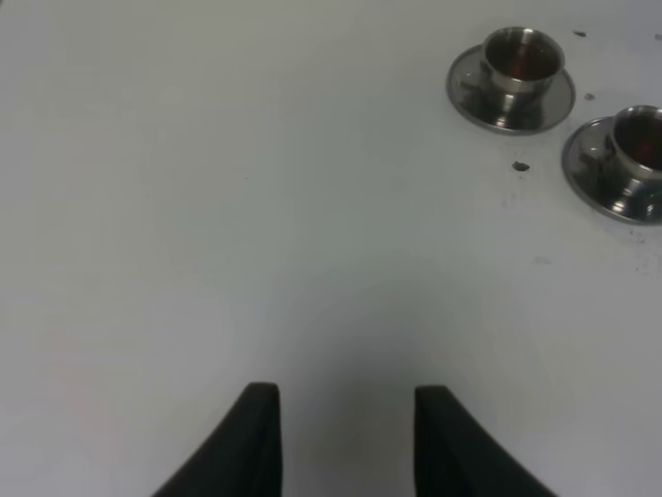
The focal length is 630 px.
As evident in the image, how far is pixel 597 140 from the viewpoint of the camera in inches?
18.49

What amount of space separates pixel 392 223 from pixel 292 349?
4.57 inches

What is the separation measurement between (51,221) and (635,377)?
1.271 ft

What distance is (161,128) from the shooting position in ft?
1.539

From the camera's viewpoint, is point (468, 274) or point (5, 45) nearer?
point (468, 274)

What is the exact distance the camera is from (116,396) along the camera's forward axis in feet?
1.197

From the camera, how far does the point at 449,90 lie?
50.0 cm

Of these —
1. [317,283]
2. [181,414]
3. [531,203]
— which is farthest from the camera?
[531,203]

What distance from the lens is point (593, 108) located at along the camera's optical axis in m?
0.503

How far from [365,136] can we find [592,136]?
0.169 m

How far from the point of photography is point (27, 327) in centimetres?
38.4

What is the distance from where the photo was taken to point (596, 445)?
363 mm

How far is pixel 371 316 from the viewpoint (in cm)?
39.9

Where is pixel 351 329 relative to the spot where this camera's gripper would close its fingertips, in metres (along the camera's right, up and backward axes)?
(0.006, -0.018, -0.269)

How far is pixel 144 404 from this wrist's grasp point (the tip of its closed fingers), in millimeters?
271

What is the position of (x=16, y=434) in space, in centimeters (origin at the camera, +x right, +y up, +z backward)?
(-17.8, -10.1, -35.1)

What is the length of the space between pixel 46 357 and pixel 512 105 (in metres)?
0.369

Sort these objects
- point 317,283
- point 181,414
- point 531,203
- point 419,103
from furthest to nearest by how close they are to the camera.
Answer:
point 419,103, point 531,203, point 317,283, point 181,414

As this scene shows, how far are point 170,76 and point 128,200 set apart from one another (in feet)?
0.397

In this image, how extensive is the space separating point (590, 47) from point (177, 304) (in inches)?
15.90

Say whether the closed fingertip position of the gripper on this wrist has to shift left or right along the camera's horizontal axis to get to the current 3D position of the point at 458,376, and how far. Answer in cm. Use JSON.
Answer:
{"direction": "right", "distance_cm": 7.0}

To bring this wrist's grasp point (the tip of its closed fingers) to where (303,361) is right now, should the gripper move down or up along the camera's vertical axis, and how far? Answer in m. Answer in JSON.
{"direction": "down", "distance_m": 0.036}

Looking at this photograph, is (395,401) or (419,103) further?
(419,103)

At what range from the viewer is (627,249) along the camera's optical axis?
0.435m

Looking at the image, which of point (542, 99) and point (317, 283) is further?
point (542, 99)

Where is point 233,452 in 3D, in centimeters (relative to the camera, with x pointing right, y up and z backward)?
(-1.5, -3.0, -9.4)

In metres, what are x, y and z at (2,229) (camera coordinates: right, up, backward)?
(-0.221, 0.015, -0.418)
